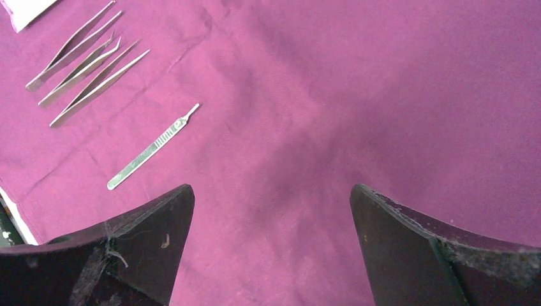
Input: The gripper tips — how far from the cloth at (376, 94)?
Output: 14.7 centimeters.
